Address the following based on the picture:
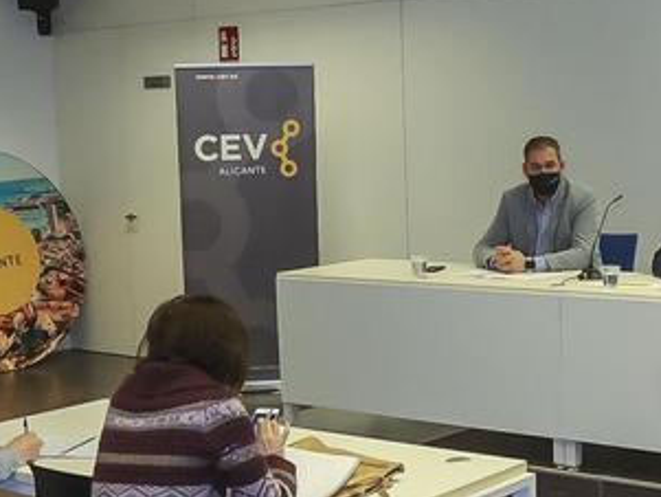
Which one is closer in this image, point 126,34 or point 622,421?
point 622,421

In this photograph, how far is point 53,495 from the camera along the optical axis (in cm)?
373

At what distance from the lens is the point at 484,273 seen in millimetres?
5780

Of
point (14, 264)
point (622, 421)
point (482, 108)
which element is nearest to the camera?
point (622, 421)

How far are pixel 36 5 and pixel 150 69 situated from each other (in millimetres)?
985

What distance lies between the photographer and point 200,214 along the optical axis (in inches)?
321

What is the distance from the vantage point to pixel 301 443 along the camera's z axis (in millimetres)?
3745

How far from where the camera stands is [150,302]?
957 centimetres

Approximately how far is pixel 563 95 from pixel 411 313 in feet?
7.22

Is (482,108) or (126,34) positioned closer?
(482,108)

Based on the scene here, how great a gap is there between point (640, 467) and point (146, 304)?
4973mm

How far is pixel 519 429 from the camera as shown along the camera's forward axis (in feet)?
17.4

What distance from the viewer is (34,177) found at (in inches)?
388

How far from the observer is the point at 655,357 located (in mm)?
4824

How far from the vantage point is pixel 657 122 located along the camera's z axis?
6.93 metres

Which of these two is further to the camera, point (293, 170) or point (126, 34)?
point (126, 34)

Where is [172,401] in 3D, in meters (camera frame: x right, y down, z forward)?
(-0.32, 0.32, 3.01)

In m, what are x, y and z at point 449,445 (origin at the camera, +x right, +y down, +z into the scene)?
(0.51, 0.83, 5.94)

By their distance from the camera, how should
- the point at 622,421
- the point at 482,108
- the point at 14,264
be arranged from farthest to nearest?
the point at 14,264 → the point at 482,108 → the point at 622,421

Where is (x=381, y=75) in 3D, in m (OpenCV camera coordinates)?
(0.31, -0.98, 8.18)

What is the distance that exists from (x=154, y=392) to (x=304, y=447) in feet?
2.46

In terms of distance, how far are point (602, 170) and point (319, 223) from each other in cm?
198

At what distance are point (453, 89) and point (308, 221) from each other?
3.71 feet
